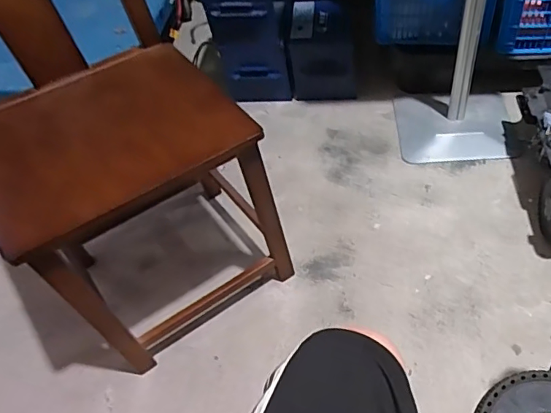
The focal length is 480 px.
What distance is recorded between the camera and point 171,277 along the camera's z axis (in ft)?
3.92

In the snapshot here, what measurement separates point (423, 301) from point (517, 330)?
208mm

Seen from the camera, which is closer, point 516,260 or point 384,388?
point 384,388

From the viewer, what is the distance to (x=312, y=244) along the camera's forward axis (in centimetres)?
116.2

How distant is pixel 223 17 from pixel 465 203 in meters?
0.81

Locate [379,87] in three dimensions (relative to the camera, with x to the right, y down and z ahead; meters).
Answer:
(0.322, -0.360, 1.461)

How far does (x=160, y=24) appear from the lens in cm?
160.1

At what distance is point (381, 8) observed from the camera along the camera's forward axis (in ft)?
4.40

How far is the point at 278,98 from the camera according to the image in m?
1.55

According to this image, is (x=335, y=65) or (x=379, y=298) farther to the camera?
(x=335, y=65)

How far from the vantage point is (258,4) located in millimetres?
1333

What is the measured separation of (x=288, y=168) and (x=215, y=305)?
0.45 meters

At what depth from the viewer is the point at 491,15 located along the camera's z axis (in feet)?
4.15

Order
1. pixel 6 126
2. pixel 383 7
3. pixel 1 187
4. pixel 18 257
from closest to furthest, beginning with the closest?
pixel 18 257, pixel 1 187, pixel 6 126, pixel 383 7

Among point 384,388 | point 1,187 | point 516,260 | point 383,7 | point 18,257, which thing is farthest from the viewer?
point 383,7

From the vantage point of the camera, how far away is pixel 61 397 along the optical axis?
1.03 metres

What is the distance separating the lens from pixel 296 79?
58.29 inches

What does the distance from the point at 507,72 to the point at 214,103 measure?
3.829ft

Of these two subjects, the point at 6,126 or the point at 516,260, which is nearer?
the point at 6,126

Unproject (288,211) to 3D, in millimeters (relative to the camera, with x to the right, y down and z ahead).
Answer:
(40, 14, 1237)

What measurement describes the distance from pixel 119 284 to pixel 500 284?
86.1 centimetres

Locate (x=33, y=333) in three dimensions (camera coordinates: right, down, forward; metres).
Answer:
(-0.499, 0.274, 1.137)

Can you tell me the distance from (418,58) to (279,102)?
447mm
